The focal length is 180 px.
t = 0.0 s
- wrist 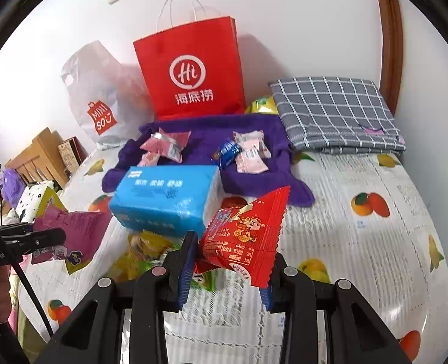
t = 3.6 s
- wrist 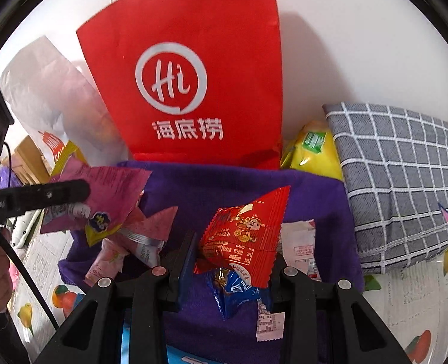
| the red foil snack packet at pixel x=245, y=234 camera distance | 8.6 centimeters. |
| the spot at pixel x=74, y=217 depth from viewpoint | 11.5 centimeters. |
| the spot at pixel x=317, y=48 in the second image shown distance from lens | 19.7 centimeters. |
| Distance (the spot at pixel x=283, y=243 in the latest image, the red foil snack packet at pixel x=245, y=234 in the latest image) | 10.2 centimeters. |
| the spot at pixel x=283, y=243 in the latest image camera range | 16.9 centimeters. |
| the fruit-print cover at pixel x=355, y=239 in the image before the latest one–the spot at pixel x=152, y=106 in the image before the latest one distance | 54.8 centimeters. |
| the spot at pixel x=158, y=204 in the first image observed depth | 21.3 centimeters. |
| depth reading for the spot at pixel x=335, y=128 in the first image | 32.8 centimeters. |
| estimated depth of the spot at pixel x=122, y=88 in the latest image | 17.5 centimeters. |
